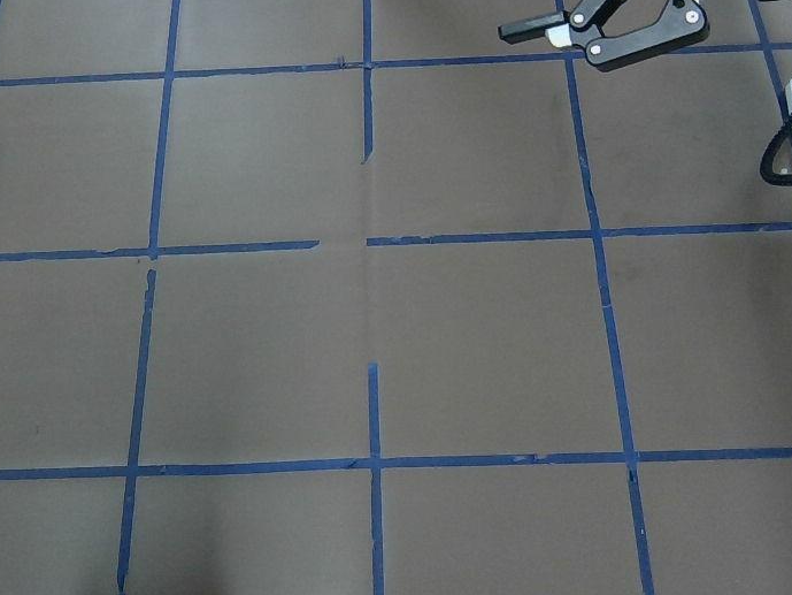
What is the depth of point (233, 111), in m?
0.963
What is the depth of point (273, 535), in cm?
76.5
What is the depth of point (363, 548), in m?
0.752
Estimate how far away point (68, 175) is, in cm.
94.1
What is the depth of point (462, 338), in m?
0.833
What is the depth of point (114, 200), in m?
0.922
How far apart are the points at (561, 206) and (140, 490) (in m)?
0.533
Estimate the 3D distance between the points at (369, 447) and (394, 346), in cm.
10.6
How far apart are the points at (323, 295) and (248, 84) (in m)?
0.296
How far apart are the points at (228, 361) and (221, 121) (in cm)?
29.8
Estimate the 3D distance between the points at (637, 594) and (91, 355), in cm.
58.3
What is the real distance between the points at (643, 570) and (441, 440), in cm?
21.4
